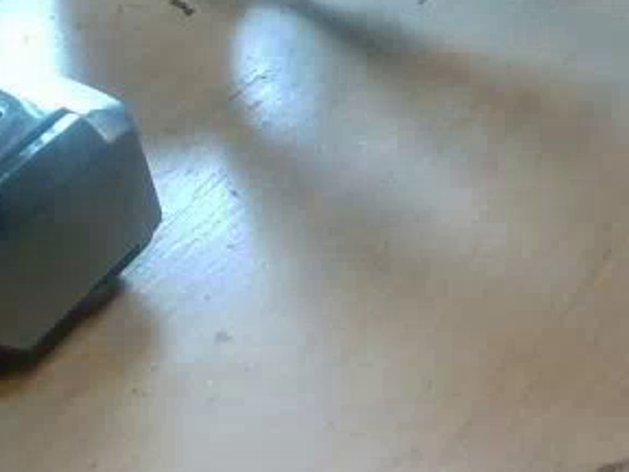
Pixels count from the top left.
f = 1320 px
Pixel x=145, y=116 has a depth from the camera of 19.2 inches.
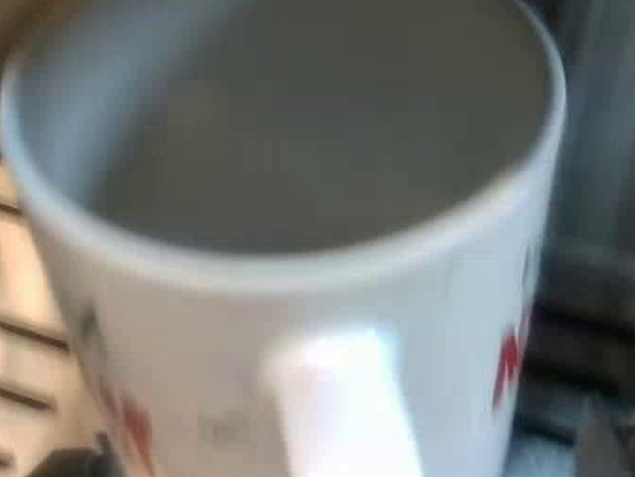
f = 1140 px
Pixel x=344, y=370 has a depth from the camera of 5.8 inches.
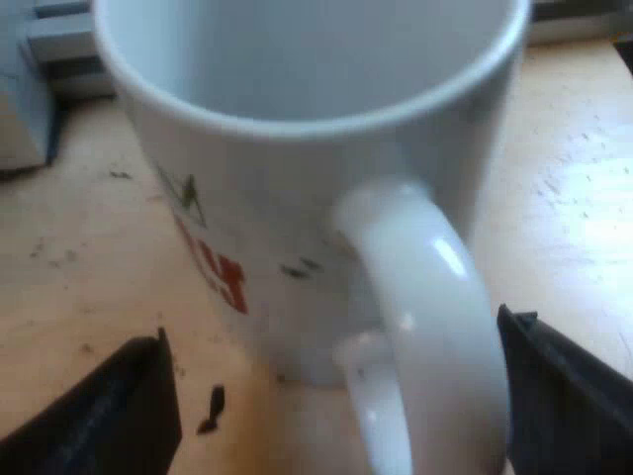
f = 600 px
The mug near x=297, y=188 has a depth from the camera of 4.1 inches.
